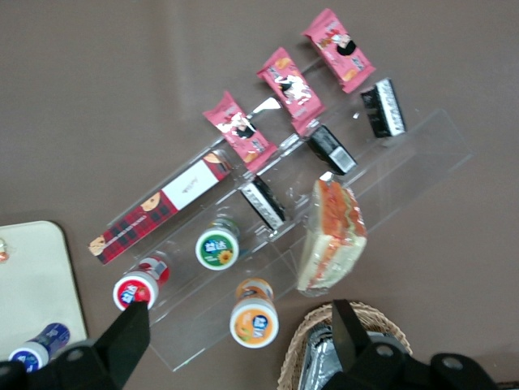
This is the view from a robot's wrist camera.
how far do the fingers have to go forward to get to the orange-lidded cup 18.6cm
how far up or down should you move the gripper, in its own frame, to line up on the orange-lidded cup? down 10.3cm
